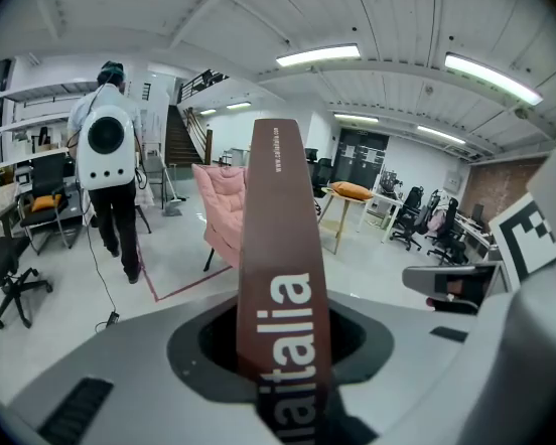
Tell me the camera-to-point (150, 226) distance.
Roughly 1.60 meters.

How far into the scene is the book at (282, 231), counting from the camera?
Approximately 0.09 meters.

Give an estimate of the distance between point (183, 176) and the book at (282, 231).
About 4.50 meters apart.

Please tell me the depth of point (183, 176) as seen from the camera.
About 3.59 meters from the camera.

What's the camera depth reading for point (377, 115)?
Roughly 3.11 meters from the viewpoint.

